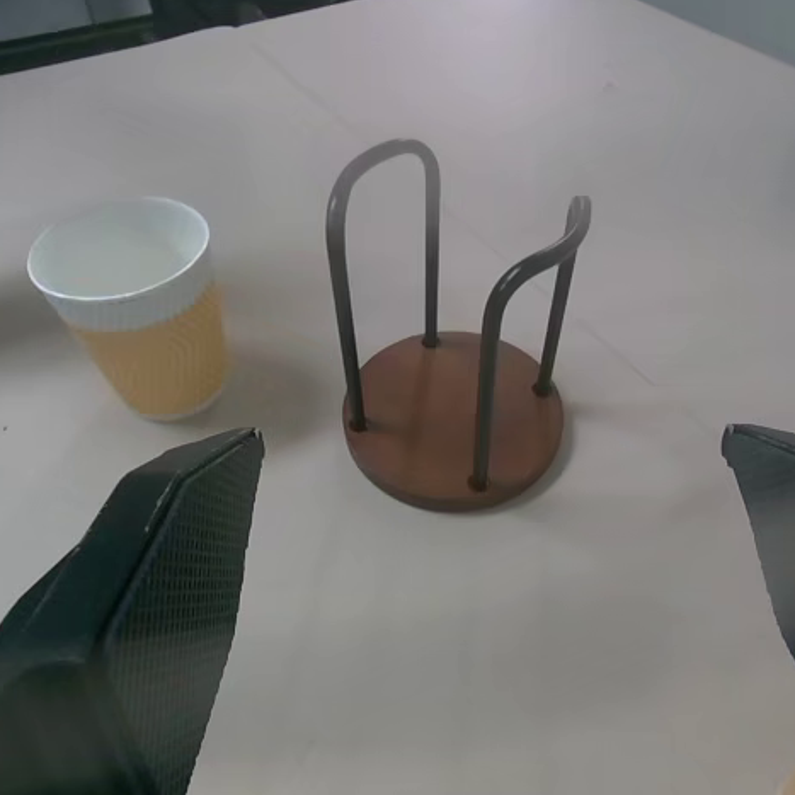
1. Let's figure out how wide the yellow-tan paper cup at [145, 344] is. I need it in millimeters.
The true width of the yellow-tan paper cup at [145, 344] is 63 millimeters.
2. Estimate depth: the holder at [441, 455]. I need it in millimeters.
The range from the camera to the holder at [441, 455] is 302 millimeters.
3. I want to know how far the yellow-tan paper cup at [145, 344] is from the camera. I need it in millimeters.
Measured from the camera, the yellow-tan paper cup at [145, 344] is 290 millimeters away.
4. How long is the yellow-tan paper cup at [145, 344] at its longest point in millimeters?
End to end, the yellow-tan paper cup at [145, 344] spans about 99 millimeters.
